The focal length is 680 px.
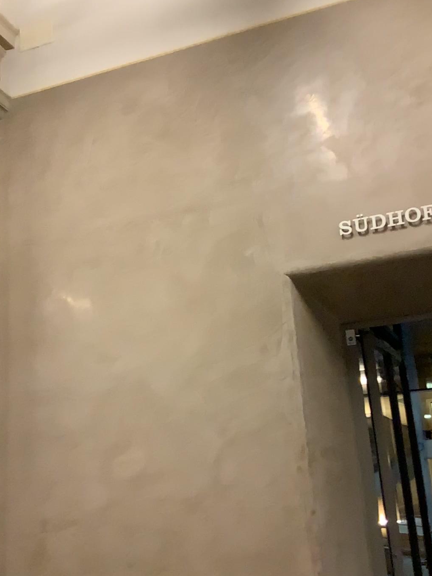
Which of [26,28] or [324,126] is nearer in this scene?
[324,126]

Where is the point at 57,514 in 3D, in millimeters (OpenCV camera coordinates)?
(-863, 1234, 3641)

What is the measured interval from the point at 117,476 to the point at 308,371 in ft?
3.79

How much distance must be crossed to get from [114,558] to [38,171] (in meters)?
2.34

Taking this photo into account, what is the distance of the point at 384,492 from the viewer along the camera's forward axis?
431 cm

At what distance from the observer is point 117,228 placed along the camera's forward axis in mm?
3932

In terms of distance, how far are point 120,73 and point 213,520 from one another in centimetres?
269

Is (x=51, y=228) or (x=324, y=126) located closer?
(x=324, y=126)

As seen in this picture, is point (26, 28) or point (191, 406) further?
point (26, 28)

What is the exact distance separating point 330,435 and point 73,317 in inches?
62.6

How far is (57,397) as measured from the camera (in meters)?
3.81

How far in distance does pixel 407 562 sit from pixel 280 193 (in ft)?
8.33

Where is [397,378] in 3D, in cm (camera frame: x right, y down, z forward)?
(124, 61, 464)

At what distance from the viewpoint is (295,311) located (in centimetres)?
348

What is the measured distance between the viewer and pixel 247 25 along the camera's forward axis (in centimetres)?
394

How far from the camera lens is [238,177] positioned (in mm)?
3745

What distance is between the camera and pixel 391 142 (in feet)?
11.5

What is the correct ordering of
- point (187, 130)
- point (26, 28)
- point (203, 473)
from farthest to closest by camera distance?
point (26, 28), point (187, 130), point (203, 473)

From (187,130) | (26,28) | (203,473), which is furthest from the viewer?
(26,28)

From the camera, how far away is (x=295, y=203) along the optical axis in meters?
3.60

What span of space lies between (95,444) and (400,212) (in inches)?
79.4

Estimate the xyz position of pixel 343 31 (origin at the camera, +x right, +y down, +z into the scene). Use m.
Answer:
(0.70, -1.40, 3.73)

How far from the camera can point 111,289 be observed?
386 cm
